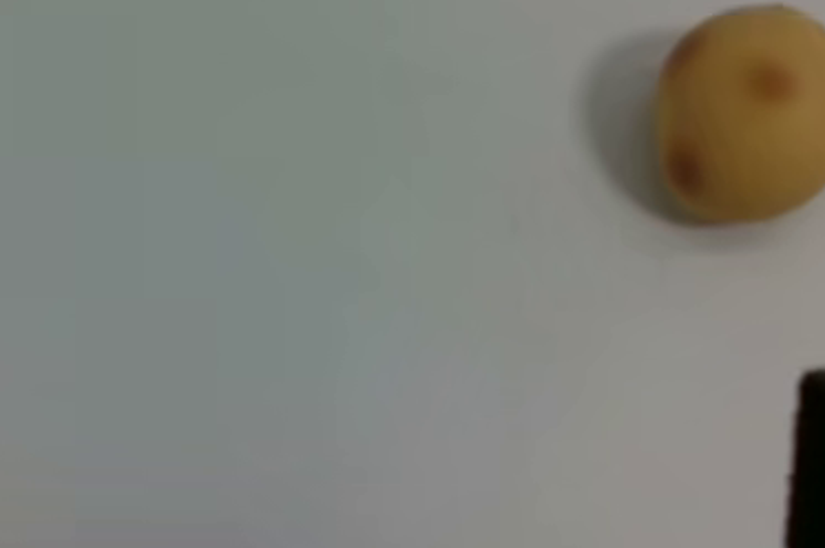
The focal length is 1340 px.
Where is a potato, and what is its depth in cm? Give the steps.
Pixel: (753, 116)
Edge pixels: (749, 8), (761, 220)
Apparent size = √((761 − 749)² + (220 − 8)²) = 212 px
Actual size ≈ 6.8 cm
Depth = focal length × actual size / apparent size = 1340 × 6.8 / 212 = 43.0 cm
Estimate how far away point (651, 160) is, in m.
0.450
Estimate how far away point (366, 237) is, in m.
0.447
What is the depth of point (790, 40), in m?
0.410
